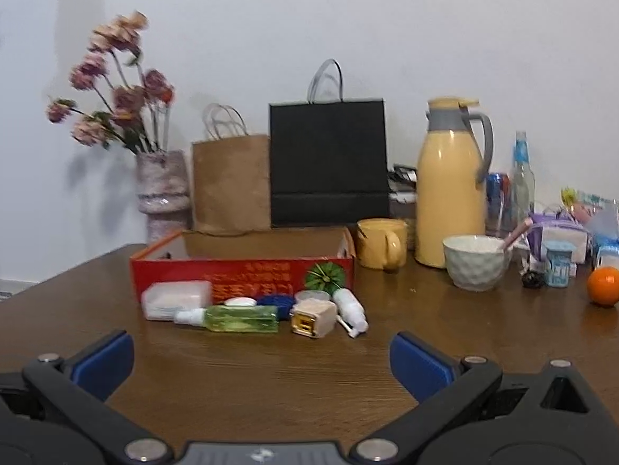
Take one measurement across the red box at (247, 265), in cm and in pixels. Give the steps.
Actual size ≈ 32.1 cm
Endpoints: (131, 269), (353, 263)
Size in pixels = √((353 - 131)² + (269 - 263)²) = 222 px
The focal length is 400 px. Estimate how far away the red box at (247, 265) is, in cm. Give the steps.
Distance = focal length × actual size / size in pixels = 400 × 32.1 / 222 = 57.8 cm
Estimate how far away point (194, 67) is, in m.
0.939
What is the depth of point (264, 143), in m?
0.880
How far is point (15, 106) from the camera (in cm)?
109.8
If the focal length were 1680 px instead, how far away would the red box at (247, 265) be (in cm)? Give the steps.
Distance = focal length × actual size / size in pixels = 1680 × 32.1 / 222 = 242.9 cm
